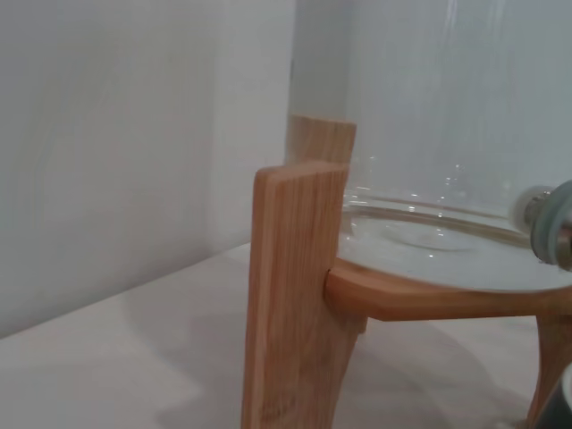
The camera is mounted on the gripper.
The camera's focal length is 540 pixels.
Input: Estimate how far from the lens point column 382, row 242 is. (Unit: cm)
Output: Depth: 22.9 centimetres.
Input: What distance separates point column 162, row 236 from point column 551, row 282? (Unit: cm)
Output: Around 28.6 centimetres, point to point.
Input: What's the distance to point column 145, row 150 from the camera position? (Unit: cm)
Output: Estimated at 37.8 centimetres.
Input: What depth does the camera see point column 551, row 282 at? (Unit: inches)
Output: 7.9 inches.
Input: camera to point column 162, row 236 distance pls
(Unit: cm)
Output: Around 41.4 centimetres.
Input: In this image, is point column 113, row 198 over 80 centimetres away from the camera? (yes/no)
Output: no
